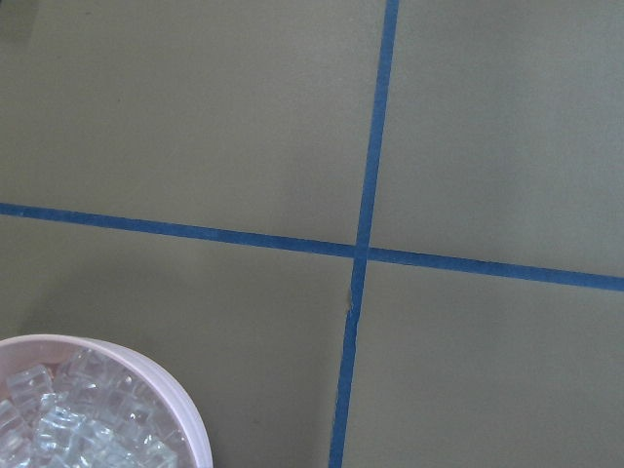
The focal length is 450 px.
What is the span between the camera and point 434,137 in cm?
35.2

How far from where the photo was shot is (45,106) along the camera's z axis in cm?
39.1

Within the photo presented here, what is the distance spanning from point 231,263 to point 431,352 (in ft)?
0.55

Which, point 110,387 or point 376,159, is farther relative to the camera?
point 376,159

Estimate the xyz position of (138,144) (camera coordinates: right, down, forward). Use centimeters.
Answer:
(-14.6, -7.4, 37.8)

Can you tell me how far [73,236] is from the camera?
0.38 m

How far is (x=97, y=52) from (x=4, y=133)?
0.11 metres

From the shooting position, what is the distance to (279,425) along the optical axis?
1.133ft

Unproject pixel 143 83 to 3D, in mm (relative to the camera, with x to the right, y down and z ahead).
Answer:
(-144, -127, 383)

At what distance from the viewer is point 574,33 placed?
1.143ft

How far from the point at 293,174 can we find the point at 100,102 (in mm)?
180

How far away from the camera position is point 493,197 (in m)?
0.34

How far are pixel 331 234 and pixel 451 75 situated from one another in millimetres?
158

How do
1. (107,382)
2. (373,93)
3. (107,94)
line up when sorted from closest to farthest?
1. (107,382)
2. (373,93)
3. (107,94)

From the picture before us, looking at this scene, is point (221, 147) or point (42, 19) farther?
point (42, 19)

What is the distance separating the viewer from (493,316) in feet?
1.10

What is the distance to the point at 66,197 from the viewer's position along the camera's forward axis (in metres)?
0.38

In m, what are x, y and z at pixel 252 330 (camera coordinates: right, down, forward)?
(-0.048, 0.077, 0.354)

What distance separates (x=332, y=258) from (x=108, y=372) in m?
0.18

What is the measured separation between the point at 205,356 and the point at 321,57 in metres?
0.26

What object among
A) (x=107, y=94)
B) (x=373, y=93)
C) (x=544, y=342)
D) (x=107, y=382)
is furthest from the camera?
(x=107, y=94)

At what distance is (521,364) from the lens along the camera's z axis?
13.04 inches
